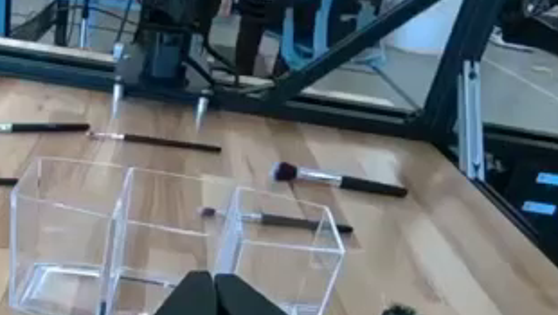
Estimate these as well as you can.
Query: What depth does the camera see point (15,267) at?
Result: 346 millimeters
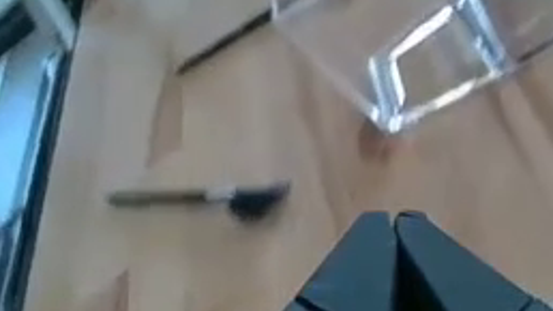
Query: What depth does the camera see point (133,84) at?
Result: 512 millimeters
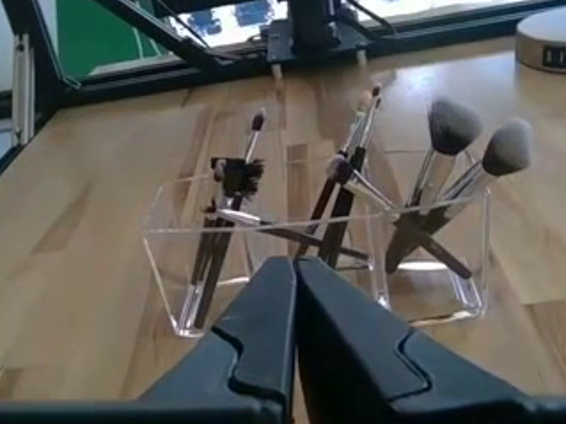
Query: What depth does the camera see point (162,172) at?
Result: 543 millimeters
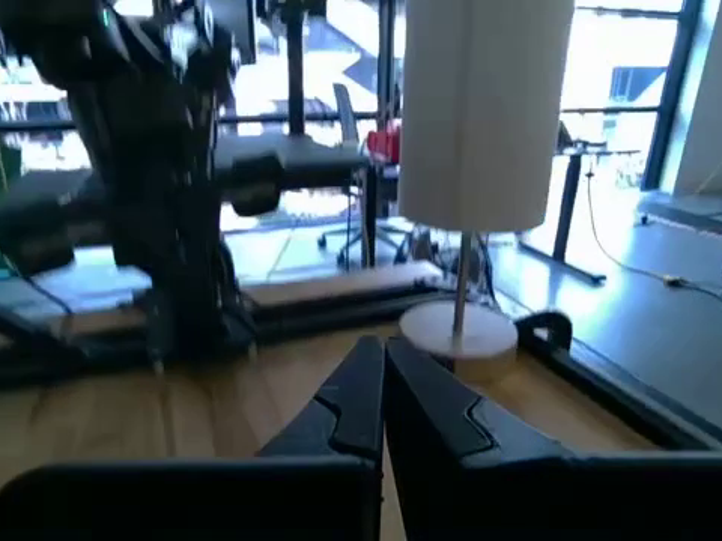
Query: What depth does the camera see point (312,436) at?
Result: 62 millimeters
